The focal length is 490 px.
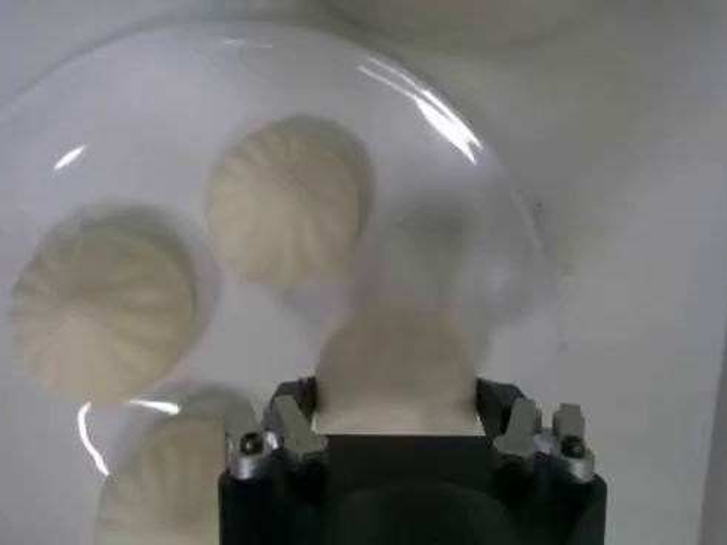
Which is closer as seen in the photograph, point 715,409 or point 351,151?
point 351,151

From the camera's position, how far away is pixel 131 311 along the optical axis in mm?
235

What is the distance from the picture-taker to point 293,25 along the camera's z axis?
0.914 ft

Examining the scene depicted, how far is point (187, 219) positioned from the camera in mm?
260

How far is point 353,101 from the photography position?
0.27 metres

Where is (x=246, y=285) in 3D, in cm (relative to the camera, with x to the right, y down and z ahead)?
(-6.3, 0.7, 26.5)

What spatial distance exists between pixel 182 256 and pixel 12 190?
0.08m

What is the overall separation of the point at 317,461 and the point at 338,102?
190 millimetres

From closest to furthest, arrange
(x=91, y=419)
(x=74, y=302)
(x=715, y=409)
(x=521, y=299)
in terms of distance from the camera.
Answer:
(x=74, y=302) → (x=91, y=419) → (x=521, y=299) → (x=715, y=409)

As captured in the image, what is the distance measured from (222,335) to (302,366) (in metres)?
0.05

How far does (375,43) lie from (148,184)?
0.15m

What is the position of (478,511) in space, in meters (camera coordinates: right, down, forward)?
(0.031, 0.064, 0.129)

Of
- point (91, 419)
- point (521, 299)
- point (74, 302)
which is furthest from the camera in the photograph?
point (521, 299)

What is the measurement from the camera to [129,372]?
0.23 meters

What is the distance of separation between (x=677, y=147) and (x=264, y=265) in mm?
276

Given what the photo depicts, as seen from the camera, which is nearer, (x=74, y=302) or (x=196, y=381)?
(x=74, y=302)

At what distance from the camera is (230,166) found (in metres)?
0.26

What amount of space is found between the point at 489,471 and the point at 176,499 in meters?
0.14

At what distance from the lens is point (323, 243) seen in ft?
0.87

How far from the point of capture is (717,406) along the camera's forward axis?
0.32 metres

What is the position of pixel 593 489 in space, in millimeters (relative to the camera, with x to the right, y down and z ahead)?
(68, 65, 143)

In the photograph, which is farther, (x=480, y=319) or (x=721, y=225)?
(x=721, y=225)

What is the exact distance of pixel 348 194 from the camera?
0.27m
